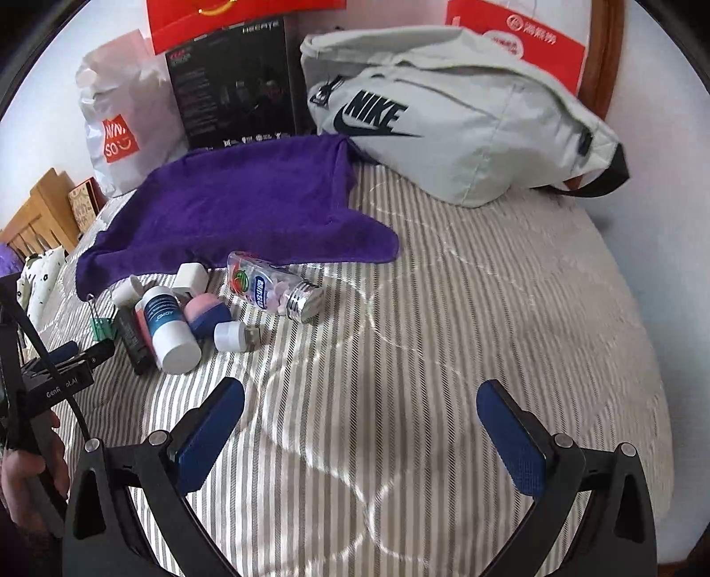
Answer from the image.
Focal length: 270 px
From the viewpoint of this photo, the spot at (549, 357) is 7 in away.
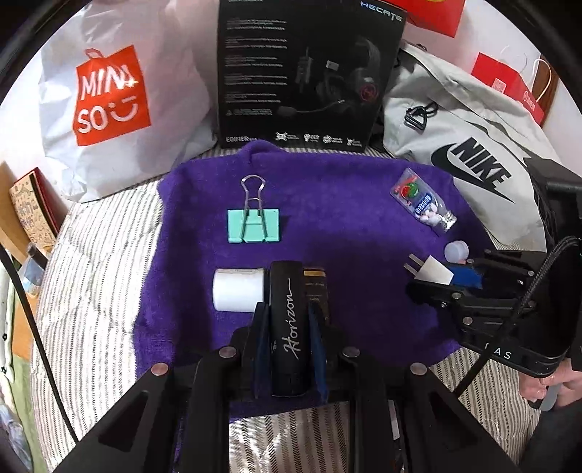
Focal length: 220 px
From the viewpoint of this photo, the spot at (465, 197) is 9 in away.
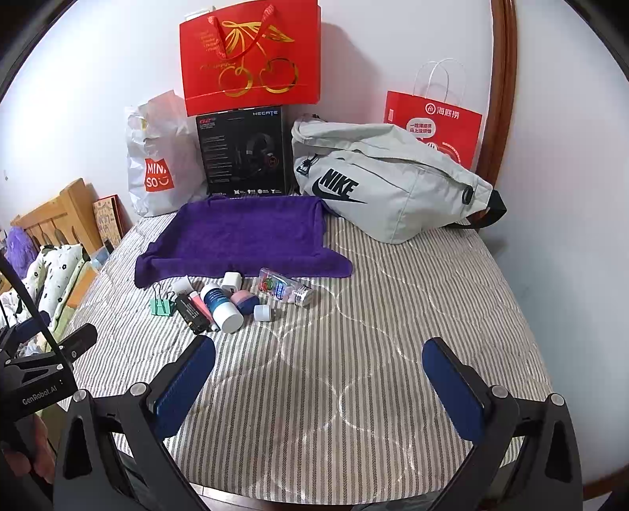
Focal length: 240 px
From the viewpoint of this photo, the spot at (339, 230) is 19 in away.
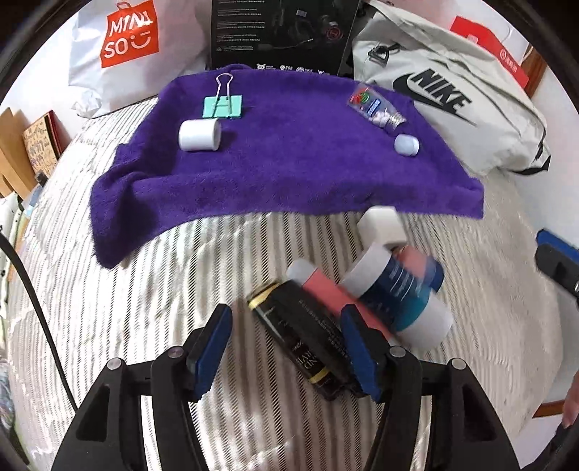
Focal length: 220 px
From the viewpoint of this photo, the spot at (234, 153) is 7 in away.
